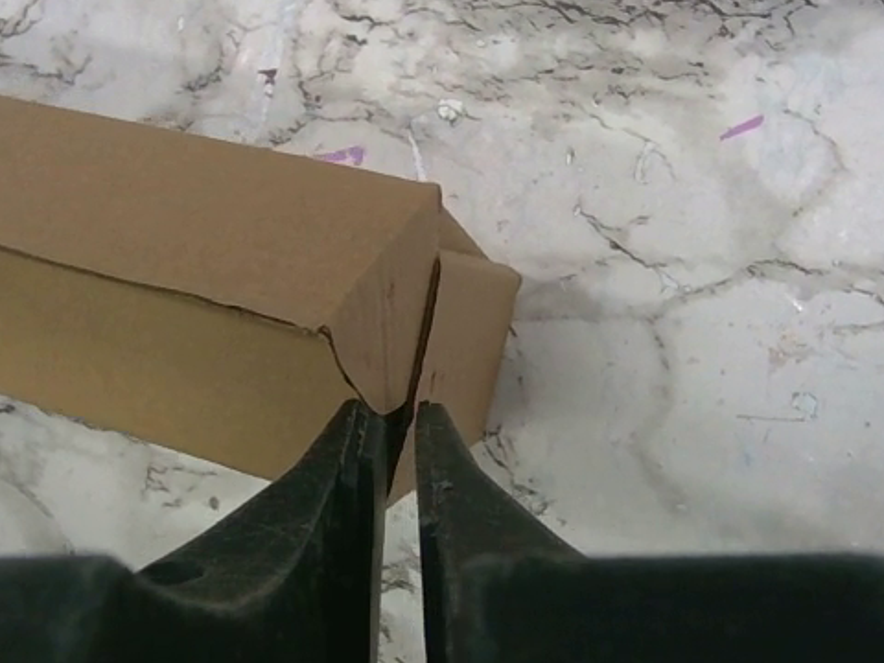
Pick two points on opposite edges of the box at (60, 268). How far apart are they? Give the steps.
True span ≈ 6.8 cm
Endpoints: (33, 401), (93, 116)
Span in pixels = √((93 − 33)² + (401 − 116)²) = 291 px
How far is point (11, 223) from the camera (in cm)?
15.1
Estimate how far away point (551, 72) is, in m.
0.23
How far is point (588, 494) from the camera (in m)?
0.23
